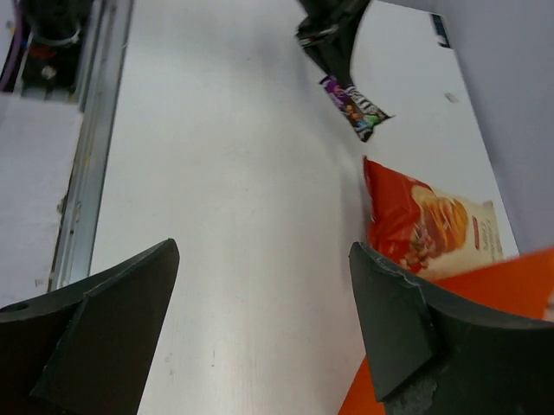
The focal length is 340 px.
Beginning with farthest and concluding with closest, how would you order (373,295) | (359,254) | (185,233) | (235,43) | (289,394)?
(235,43) → (185,233) → (289,394) → (359,254) → (373,295)

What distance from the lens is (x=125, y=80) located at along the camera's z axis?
539mm

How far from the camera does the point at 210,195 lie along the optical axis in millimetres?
502

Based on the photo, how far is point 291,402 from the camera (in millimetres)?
424

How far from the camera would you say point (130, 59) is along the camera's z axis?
557 mm

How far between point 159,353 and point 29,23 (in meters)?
0.502

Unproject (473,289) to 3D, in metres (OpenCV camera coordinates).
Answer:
(0.201, 0.078, 0.343)

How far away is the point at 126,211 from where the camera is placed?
463 millimetres

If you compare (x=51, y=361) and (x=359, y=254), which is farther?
(x=359, y=254)

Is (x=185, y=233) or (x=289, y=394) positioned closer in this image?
(x=289, y=394)

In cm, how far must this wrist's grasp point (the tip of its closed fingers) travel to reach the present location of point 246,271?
33.2

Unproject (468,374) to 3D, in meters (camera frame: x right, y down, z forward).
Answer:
(0.035, 0.030, 0.061)

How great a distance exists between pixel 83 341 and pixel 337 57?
481 mm

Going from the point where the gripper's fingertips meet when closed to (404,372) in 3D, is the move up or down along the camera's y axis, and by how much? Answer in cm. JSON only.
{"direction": "down", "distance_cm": 2.6}

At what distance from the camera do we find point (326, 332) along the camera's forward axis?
0.469 metres

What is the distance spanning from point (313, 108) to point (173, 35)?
28.2 cm

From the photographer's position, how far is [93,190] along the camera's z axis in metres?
0.465

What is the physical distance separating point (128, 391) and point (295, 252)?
0.405 m

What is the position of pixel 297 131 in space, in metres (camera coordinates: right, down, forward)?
(0.035, -0.140, 0.588)

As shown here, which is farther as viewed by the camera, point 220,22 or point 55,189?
point 220,22

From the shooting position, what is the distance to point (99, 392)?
0.087m

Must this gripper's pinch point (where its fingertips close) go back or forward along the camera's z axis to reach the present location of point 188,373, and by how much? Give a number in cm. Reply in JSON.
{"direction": "forward", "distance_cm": 25.8}

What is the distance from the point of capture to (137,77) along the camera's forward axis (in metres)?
0.548

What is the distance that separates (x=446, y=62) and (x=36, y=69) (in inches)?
31.71

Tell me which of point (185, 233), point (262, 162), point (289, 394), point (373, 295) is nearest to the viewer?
point (373, 295)

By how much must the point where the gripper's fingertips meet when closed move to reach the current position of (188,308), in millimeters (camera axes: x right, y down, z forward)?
(-108, 107, 286)

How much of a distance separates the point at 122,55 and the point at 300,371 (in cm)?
56.3
